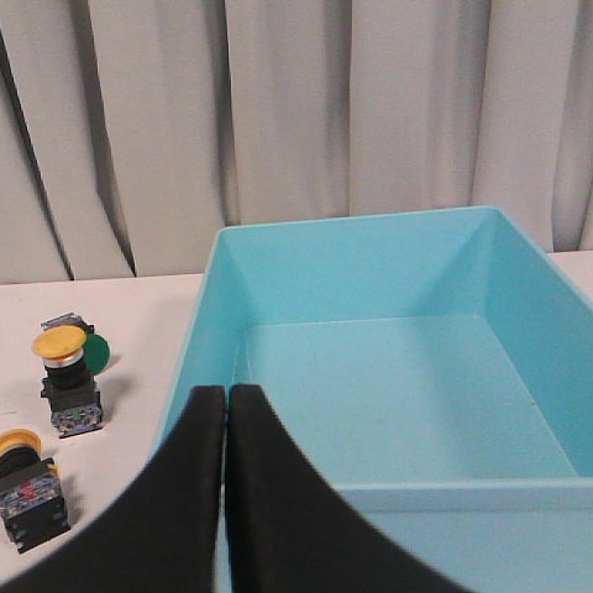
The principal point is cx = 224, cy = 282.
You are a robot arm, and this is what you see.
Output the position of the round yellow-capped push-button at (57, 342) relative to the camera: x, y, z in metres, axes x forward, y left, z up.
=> (0.443, 0.122, -0.044)
